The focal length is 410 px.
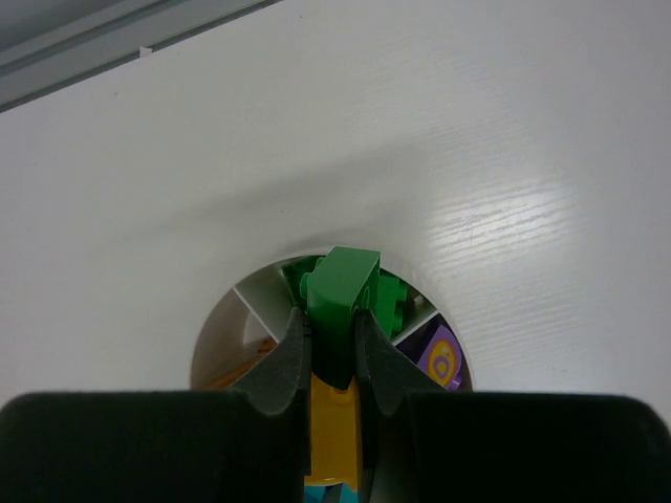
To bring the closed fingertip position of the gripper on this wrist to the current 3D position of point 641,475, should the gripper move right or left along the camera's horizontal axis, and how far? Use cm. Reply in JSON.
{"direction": "right", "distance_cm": 2.4}

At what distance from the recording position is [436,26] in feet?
0.887

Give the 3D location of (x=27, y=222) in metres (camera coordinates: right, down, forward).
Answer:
(-0.255, -0.026, 0.332)

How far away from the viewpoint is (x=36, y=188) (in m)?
0.328

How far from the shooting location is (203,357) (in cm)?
22.2

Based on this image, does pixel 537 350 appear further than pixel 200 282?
No

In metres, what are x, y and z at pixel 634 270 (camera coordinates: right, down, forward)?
(0.191, 0.011, 0.264)

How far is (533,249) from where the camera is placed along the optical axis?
273 millimetres

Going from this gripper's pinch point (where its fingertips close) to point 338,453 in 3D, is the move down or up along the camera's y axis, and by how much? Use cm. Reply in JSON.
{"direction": "down", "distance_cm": 4.4}

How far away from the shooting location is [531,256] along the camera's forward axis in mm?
273

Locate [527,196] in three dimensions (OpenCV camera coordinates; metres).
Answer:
(0.123, -0.038, 0.270)

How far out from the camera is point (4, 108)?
33.5 cm

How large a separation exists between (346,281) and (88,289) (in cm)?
28.3

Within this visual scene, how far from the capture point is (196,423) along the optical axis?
0.106ft

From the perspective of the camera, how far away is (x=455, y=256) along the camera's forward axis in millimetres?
281

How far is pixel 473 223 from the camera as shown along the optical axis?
0.277 meters

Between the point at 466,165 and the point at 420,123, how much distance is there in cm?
4.1

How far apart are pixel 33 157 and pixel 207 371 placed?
0.807 feet

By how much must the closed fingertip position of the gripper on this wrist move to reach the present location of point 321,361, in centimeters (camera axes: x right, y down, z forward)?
(-0.4, 1.0, -1.9)

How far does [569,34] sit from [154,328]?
14.10 inches

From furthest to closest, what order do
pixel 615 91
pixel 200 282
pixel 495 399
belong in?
pixel 200 282 → pixel 615 91 → pixel 495 399

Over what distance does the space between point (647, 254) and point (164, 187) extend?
0.338m

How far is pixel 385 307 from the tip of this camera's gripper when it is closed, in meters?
0.056

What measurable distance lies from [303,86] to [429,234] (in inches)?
5.32

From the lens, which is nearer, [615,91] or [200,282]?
[615,91]

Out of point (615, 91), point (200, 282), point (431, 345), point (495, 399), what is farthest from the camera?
point (200, 282)

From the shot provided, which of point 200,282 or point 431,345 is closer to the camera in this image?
point 431,345
